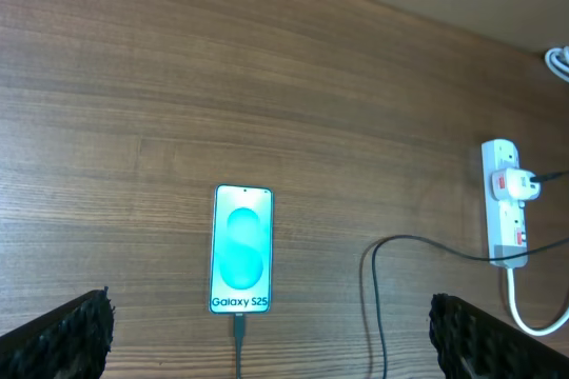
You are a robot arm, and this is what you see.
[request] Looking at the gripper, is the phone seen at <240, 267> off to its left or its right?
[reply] left
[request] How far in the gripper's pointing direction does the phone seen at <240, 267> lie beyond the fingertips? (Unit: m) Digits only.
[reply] 0.244
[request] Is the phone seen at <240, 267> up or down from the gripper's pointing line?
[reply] down
